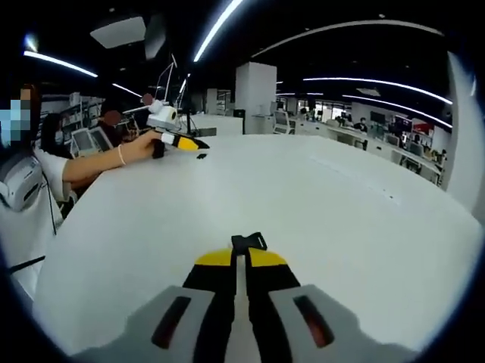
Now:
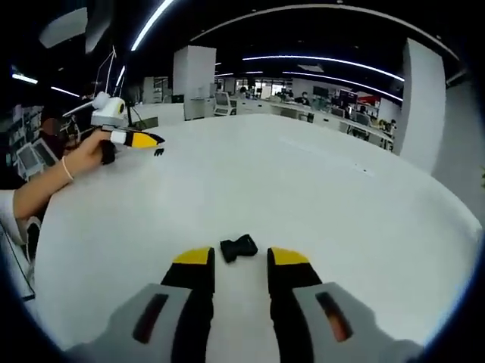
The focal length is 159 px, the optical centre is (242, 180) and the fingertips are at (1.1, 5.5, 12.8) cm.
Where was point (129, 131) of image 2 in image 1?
[179, 135]
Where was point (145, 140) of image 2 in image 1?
[188, 144]
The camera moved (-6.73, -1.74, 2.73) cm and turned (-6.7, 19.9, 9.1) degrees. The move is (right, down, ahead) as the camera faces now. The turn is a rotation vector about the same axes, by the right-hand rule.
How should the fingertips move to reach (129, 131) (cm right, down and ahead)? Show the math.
Same point in image 1: (179, 135)
Lens distortion: too large to triangulate
Depth ≈ 21.7 cm
Right of the camera ≈ -19.5 cm
Down from the camera ≈ -8.7 cm
Offset = (right, down, depth) − fingertips = (-19.5, -8.7, 21.7) − (1.1, 5.5, 12.8) = (-20.6, -14.2, 8.9) cm
Is that point where the fingertips would close? no
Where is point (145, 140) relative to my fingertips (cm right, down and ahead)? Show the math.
Same point in image 1: (188, 144)
Lens distortion: too large to triangulate
Depth ≈ 23.4 cm
Right of the camera ≈ -16.9 cm
Down from the camera ≈ -7.1 cm
Offset = (right, down, depth) − fingertips = (-16.9, -7.1, 23.4) − (1.1, 5.5, 12.8) = (-18.0, -12.6, 10.6) cm
Is that point where the fingertips would close? no
